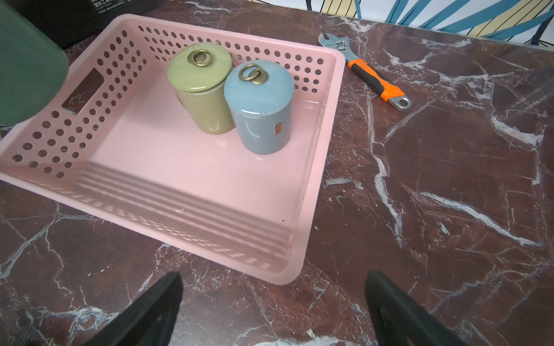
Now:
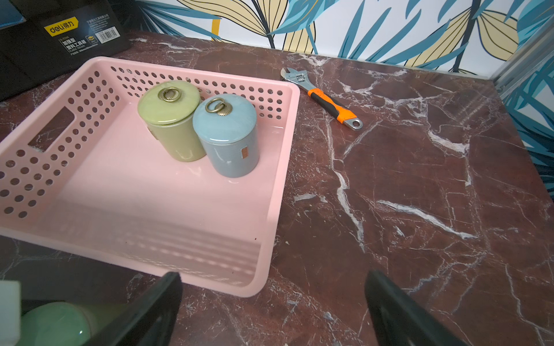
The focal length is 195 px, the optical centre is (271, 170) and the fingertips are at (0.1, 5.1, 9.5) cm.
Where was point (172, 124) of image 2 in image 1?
[202, 91]
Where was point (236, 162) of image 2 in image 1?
[266, 138]
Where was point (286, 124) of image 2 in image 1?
[328, 98]
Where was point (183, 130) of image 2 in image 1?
[212, 99]
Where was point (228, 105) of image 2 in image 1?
[264, 73]
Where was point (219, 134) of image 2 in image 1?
[251, 106]
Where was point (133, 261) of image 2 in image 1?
[159, 233]
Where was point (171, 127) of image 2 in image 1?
[200, 95]
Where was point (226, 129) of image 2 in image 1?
[260, 101]
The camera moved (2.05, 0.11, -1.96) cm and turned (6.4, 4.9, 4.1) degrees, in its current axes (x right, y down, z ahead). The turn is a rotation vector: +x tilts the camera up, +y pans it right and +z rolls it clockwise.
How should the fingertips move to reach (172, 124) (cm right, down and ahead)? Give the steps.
Same point in image 1: (202, 91)
Lens distortion: small
Without the rotation = (202, 91) rotated by (-6.4, -4.9, -4.1) degrees = (181, 119)
Parallax in x = 181 - 172 = 9 px, too small to triangulate
Depth by eye ≈ 24.5 cm
Right of the camera ≈ -12.5 cm
Down from the camera ≈ -5.4 cm
From the fingertips = (right, down, depth) - fingertips = (-12.5, -5.4, 24.5) - (0.1, 5.1, 9.5) = (-12.6, -10.5, 15.0) cm
Would closing now pinch that exact spot? no
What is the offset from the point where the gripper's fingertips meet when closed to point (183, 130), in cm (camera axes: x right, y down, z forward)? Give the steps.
Same point in image 1: (212, 99)
Lens distortion: small
Without the rotation = (212, 99) rotated by (-6.4, -4.9, -4.1) degrees = (191, 126)
Parallax in x = 191 - 183 = 8 px, too small to triangulate
Depth by eye ≈ 25.9 cm
Right of the camera ≈ -11.8 cm
Down from the camera ≈ -4.9 cm
From the fingertips = (right, down, depth) - fingertips = (-11.8, -4.9, 25.9) - (0.1, 5.1, 9.5) = (-11.9, -10.0, 16.4) cm
Would closing now pinch that exact spot? no
